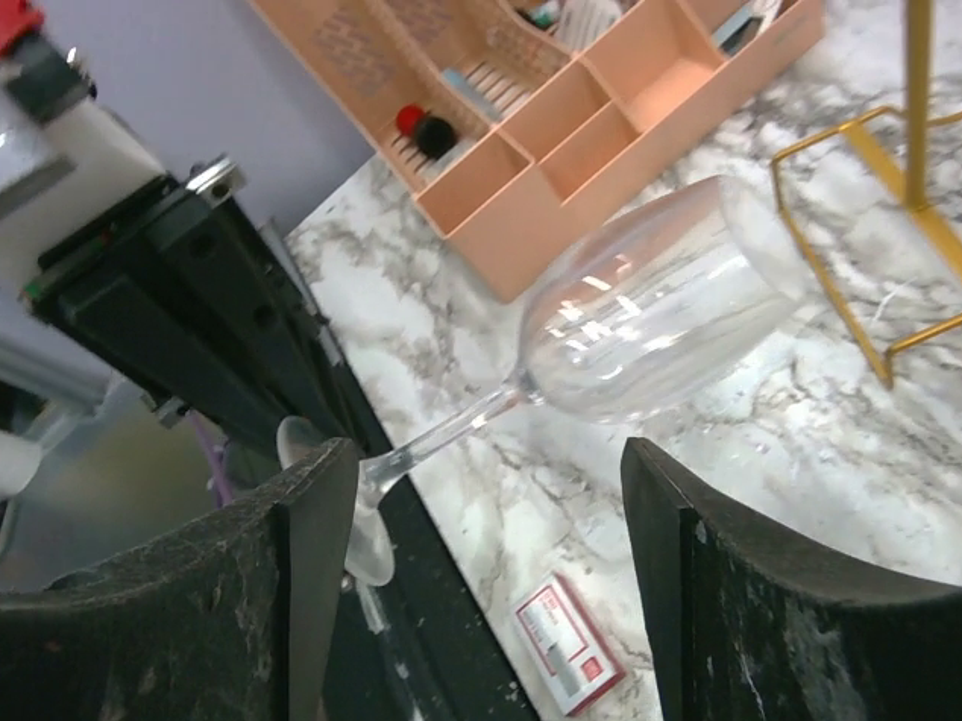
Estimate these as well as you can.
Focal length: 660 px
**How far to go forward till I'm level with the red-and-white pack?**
2.4 centimetres

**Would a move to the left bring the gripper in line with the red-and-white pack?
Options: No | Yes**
No

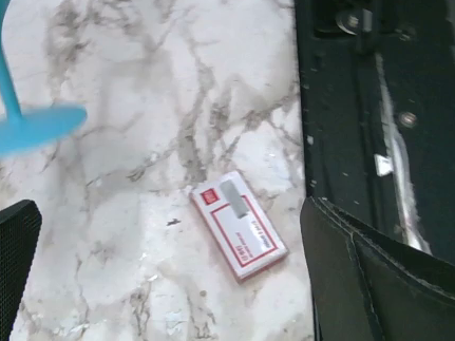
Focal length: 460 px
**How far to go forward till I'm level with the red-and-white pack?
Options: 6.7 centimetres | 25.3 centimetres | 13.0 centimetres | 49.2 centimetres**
6.7 centimetres

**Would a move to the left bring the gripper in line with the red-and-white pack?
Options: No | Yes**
No

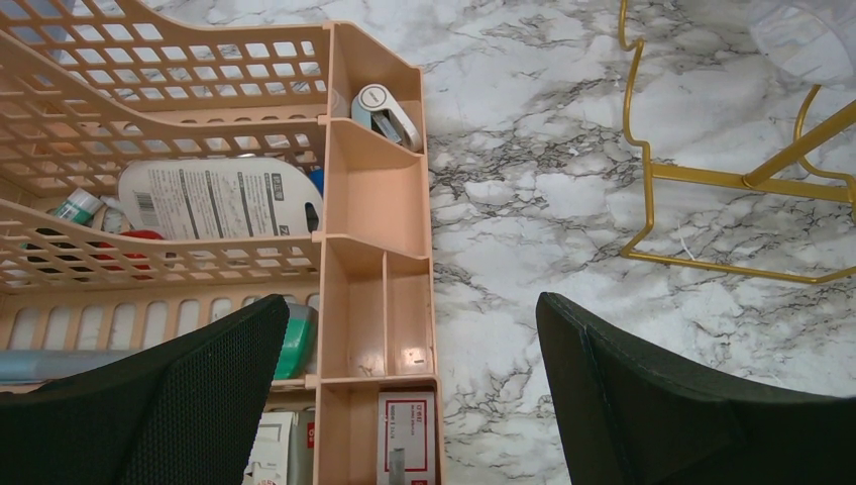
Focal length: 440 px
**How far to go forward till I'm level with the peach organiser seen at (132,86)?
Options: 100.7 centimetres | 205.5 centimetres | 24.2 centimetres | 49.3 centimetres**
24.2 centimetres

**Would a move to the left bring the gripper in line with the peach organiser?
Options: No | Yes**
Yes

